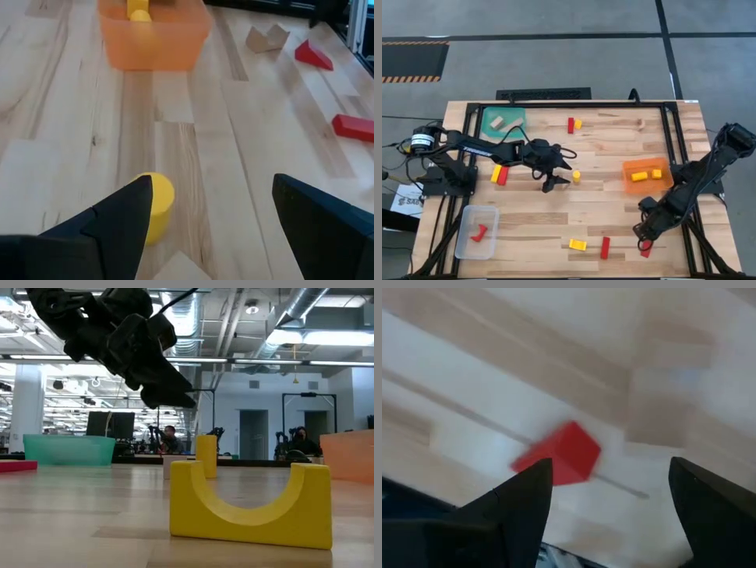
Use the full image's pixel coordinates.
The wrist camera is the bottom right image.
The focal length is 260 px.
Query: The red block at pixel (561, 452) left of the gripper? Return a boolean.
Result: true
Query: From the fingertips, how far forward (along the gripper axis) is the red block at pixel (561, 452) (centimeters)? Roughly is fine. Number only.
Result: 5
